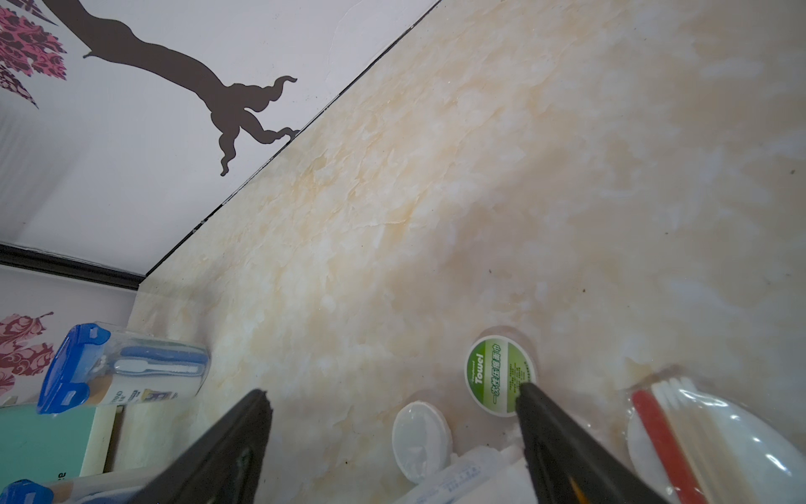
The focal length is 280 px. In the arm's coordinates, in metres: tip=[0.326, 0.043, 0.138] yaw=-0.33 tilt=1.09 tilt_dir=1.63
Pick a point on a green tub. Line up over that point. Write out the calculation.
Green tub: at (500, 374)
Going straight down, the gripper lands at: (506, 406)
Gap right in the picture ≈ -0.001 m
Gap up in the picture ≈ 0.019 m
Picture right, in the arm's axes = (cos(yaw), sin(yaw)) = (cos(-0.33), sin(-0.33)) = (0.946, -0.324)
Picture up, in the arm's axes = (-sin(yaw), cos(yaw)) = (0.324, 0.946)
Move = gap right * picture right + gap up * picture up = -0.001 * (0.946, -0.324) + 0.019 * (0.324, 0.946) = (0.005, 0.018) m
Target = tip + move = (0.326, 0.043) + (0.005, 0.018) = (0.331, 0.061) m
Length of the move = sqrt(0.005^2 + 0.018^2) = 0.019 m
Lined up to begin with (within 0.02 m)? 0.019 < 0.02, so yes
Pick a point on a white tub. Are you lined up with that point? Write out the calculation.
White tub: at (420, 441)
Going straight down, the gripper lands at: (506, 406)
Gap right in the picture ≈ -0.064 m
Gap up in the picture ≈ -0.021 m
Picture right, in the arm's axes = (cos(yaw), sin(yaw)) = (cos(-0.33), sin(-0.33)) = (0.946, -0.324)
Picture up, in the arm's axes = (-sin(yaw), cos(yaw)) = (0.324, 0.946)
Move = gap right * picture right + gap up * picture up = -0.064 * (0.946, -0.324) + (-0.021) * (0.324, 0.946) = (-0.067, 0.001) m
Target = tip + move = (0.326, 0.043) + (-0.067, 0.001) = (0.259, 0.044) m
Length of the move = sqrt((-0.067)^2 + 0.001^2) = 0.067 m
Lined up (within 0.02 m)? 0.067 >= 0.02, so no
